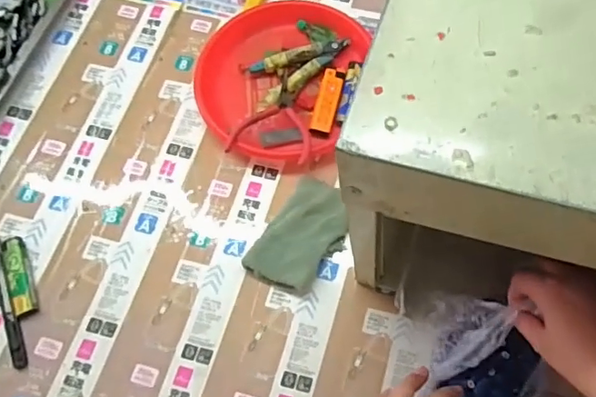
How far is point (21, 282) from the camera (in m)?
0.511
